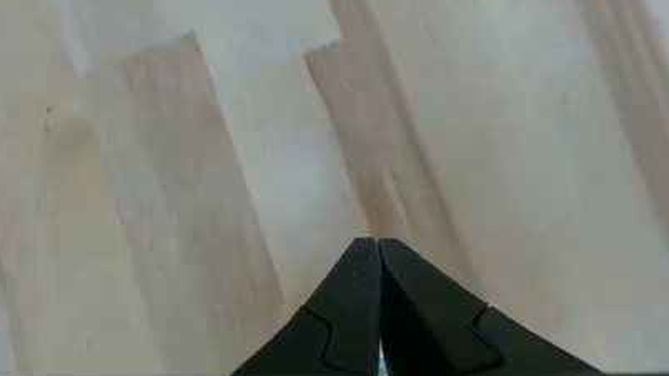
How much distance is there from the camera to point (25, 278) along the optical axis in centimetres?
17.8

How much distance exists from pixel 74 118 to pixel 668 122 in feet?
0.600

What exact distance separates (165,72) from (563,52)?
0.122 m

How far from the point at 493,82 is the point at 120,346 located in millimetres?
143

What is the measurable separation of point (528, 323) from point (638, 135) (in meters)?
0.063

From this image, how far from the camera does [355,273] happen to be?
87 mm

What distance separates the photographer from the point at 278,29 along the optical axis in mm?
168

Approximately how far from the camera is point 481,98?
0.160 metres

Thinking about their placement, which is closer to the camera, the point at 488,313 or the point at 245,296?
the point at 488,313

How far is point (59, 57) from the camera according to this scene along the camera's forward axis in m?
0.178

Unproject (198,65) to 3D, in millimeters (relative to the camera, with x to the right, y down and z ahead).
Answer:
(-43, -39, 171)

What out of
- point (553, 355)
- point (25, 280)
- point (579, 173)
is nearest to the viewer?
point (553, 355)

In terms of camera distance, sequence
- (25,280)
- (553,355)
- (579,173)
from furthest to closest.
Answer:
1. (25,280)
2. (579,173)
3. (553,355)

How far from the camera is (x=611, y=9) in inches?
6.15

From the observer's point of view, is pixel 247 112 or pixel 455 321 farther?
pixel 247 112

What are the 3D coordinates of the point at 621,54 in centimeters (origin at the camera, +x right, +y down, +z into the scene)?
(8.4, -3.9, 15.6)

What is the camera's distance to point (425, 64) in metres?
0.163

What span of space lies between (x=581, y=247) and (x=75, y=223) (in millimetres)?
157

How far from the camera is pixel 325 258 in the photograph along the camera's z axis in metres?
0.166

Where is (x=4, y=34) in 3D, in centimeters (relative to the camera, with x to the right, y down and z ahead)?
(-11.1, -5.2, 18.0)

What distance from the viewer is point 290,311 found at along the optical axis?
0.167 m

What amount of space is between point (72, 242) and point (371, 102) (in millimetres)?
107
